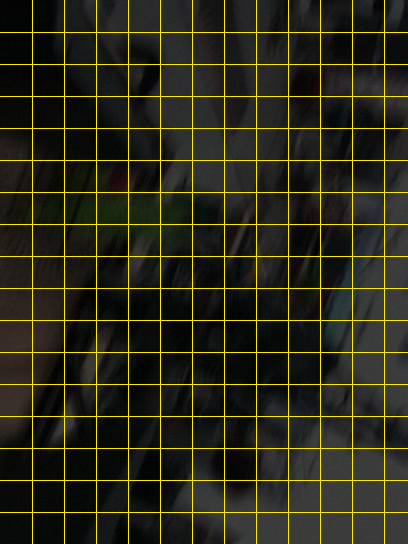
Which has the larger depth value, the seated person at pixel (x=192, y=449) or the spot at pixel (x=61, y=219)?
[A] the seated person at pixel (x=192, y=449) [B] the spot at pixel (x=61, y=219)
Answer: A
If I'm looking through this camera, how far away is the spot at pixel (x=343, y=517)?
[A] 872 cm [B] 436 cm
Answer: B
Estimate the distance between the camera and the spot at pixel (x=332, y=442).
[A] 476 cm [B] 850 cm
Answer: A
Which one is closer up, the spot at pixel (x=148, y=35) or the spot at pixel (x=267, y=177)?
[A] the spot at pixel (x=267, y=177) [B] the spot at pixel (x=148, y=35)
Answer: B
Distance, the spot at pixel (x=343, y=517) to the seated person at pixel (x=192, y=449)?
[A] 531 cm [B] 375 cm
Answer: B
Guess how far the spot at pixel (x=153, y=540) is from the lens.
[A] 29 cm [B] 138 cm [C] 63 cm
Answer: C
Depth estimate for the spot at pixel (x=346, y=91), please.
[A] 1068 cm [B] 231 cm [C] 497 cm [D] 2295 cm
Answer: C
